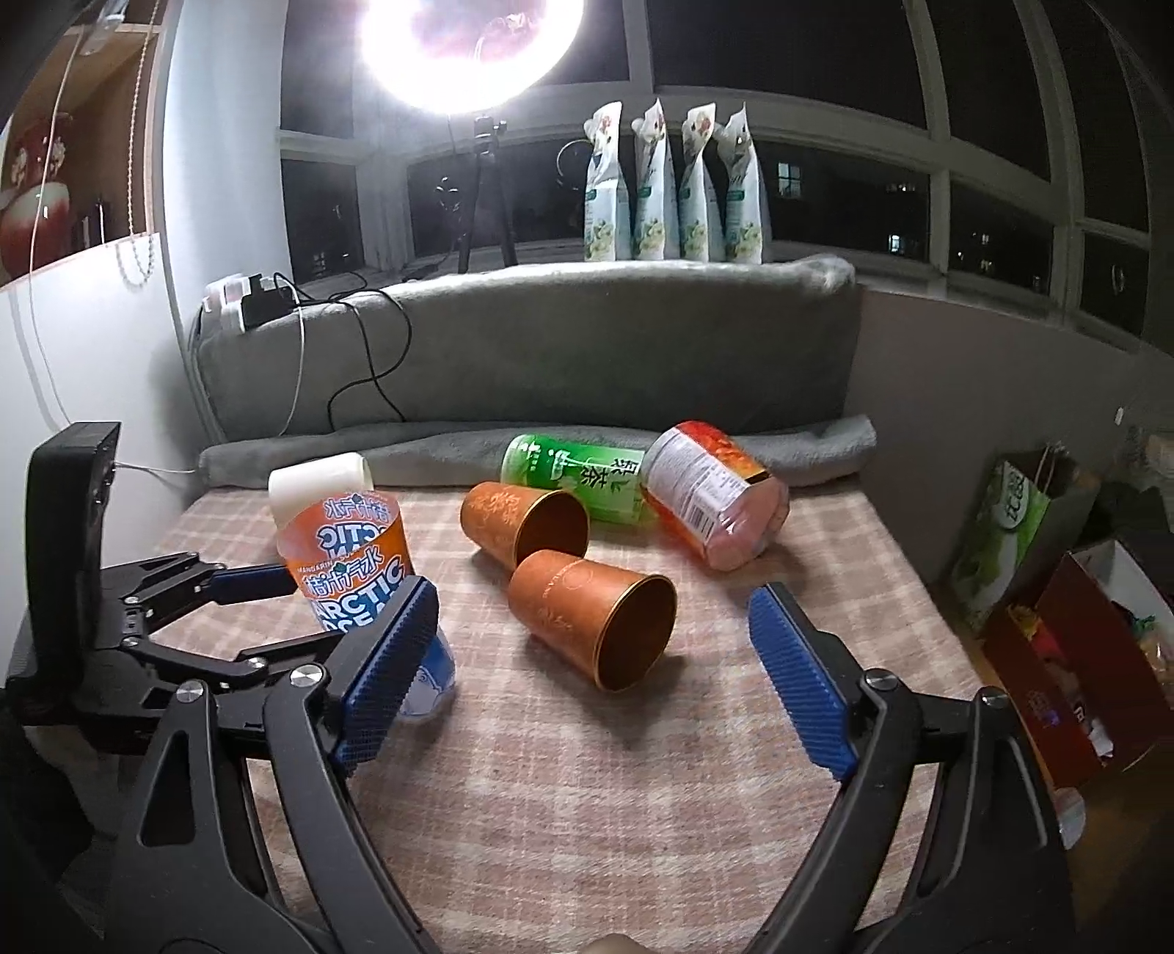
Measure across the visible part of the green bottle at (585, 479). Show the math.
Real size: about 11.7 cm
Edge pixels: (502, 466), (639, 488)
Size in pixels = sqrt((639 - 502)^2 + (488 - 466)^2) = 139 px
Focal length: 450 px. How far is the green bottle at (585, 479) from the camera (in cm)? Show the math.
Distance = focal length * real size / size in pixels = 450 * 11.7 / 139 = 37.9 cm
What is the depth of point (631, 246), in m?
0.557
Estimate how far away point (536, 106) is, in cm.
89.1
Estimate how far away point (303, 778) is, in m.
0.045
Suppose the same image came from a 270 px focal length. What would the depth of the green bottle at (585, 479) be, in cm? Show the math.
Distance = focal length * real size / size in pixels = 270 * 11.7 / 139 = 22.7 cm
